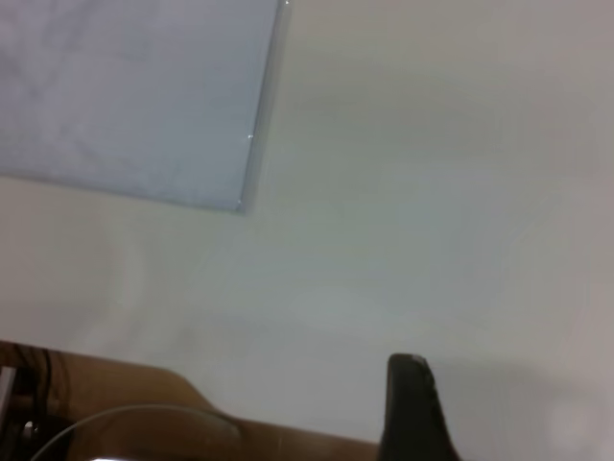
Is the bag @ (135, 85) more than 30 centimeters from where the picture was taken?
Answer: Yes
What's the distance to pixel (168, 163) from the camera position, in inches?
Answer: Somewhere near 18.5 inches.
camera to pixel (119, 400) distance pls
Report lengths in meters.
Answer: 1.259 meters from the camera.
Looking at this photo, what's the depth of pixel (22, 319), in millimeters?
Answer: 457 millimeters.
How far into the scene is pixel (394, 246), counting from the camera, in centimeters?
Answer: Approximately 43.8 centimeters.
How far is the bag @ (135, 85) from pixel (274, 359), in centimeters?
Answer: I get 25.1 centimeters.
